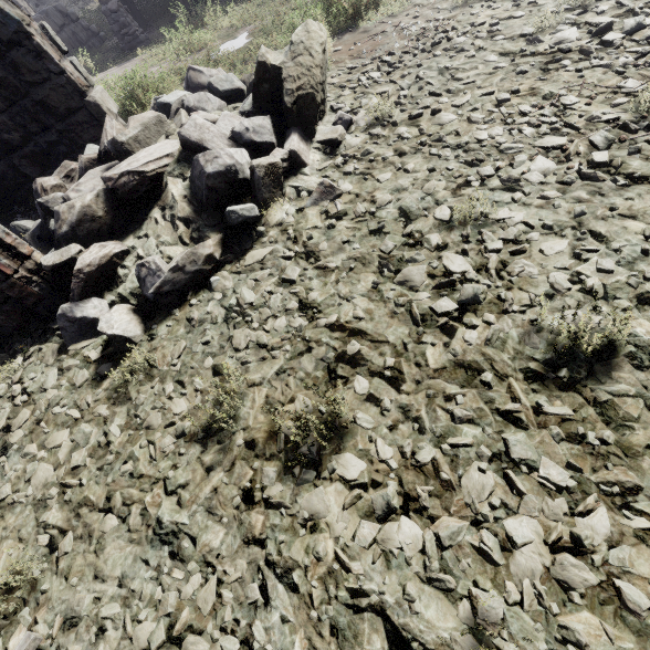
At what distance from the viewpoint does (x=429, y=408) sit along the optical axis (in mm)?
2124

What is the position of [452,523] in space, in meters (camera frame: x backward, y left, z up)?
(-1.77, -0.64, -0.99)

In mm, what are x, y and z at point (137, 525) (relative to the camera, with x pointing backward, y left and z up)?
(-2300, 1207, -1294)

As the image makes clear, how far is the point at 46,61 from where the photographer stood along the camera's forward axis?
469 centimetres

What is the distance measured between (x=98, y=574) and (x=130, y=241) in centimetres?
288

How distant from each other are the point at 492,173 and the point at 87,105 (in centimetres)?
557

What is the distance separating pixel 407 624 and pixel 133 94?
8.48 metres

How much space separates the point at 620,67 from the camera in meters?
3.28

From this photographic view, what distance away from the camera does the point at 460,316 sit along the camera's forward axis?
93.8 inches

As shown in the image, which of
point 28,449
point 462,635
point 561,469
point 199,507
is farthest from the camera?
point 28,449

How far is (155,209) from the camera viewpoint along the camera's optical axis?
12.3 feet

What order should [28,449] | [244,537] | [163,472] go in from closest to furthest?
[244,537], [163,472], [28,449]

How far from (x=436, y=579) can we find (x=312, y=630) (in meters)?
0.66

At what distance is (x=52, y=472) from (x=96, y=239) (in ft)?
7.37

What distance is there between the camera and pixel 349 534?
1904 mm

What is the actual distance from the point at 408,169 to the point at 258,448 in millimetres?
2781

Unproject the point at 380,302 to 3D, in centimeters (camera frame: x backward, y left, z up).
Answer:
(-265, -42, 17)

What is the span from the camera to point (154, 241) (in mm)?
3550

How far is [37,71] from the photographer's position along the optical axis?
4.75 meters

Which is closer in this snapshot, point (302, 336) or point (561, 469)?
point (561, 469)

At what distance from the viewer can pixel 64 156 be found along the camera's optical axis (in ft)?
18.2

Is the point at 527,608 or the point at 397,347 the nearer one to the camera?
the point at 527,608

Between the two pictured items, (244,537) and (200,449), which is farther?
(200,449)
